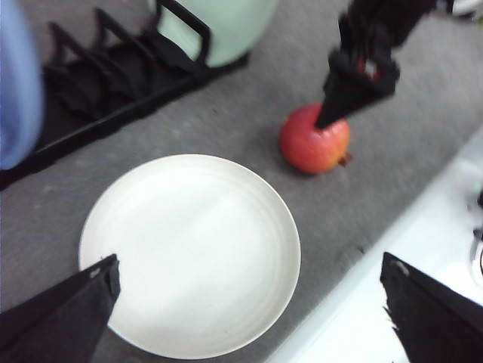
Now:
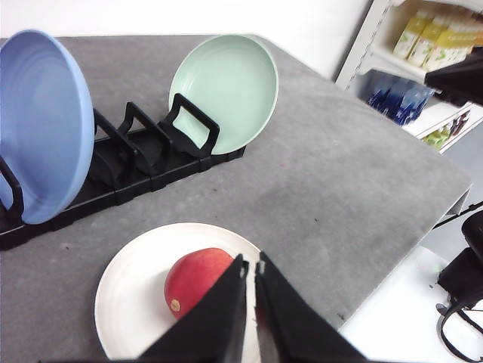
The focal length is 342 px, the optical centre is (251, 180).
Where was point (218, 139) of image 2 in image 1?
[213, 46]
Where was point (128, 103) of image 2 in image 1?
[98, 11]
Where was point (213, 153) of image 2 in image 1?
[208, 65]
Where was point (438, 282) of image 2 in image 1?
[477, 202]
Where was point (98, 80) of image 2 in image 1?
out of view
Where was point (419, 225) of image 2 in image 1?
[460, 134]
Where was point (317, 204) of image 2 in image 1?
hidden
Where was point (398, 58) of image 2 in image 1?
out of view
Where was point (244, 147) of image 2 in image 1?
[248, 54]
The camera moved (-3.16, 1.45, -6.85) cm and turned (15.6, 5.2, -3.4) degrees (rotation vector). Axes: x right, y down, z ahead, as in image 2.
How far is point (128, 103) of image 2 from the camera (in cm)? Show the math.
Match in image 1: (98, 11)
Lens distortion: small
Without the rotation = (98, 11) rotated by (-15.6, -5.2, 3.4) degrees = (83, 102)
Parallax in x = 83 - 128 = -45 px
Pixels from centre = 83 - 251 = -168 px
Depth = (focal length · move right - pixels from centre · move ahead) / parallax = (342 · (-3.16) - (-168) · (-6.85)) / (-45) = (-1080.72 - 1150.8) / (-45) = -2231.52 / (-45) = 49.6 cm
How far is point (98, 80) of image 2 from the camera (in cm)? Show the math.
Match in image 1: out of view, so can't triangulate
Estimated depth ≈ 66.5 cm
